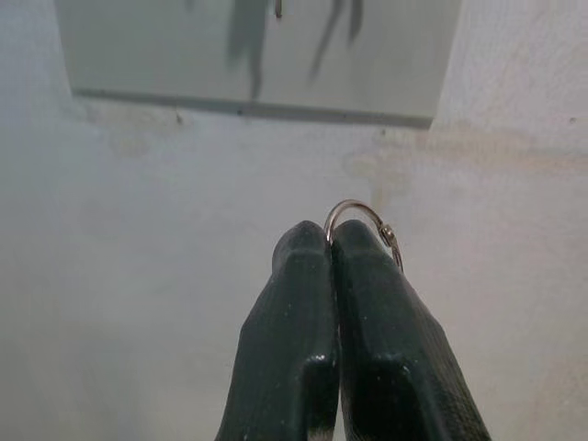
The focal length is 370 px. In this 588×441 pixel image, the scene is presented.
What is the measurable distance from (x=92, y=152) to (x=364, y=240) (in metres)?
0.236

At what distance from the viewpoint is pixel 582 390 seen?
0.938ft

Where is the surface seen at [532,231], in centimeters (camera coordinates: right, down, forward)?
(14.9, 1.0, 22.9)

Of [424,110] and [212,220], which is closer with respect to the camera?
[424,110]

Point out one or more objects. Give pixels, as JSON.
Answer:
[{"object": "small silver key ring", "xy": [387, 234]}]

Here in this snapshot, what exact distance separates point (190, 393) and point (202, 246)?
20.0 cm

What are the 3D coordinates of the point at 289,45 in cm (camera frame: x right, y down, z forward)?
(-0.1, -8.7, 19.0)

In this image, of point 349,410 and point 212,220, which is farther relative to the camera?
point 212,220

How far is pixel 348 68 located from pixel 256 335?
16.6 centimetres

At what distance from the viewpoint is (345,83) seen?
0.197 m

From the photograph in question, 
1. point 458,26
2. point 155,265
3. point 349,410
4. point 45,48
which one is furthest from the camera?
point 155,265

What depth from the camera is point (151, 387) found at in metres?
0.398

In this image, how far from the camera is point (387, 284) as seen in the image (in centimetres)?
6.7

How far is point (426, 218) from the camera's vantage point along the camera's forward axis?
239 millimetres

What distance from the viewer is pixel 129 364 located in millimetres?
383

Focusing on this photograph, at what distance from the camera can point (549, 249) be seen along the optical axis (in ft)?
0.763

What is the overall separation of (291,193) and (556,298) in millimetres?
192

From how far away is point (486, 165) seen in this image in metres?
0.215
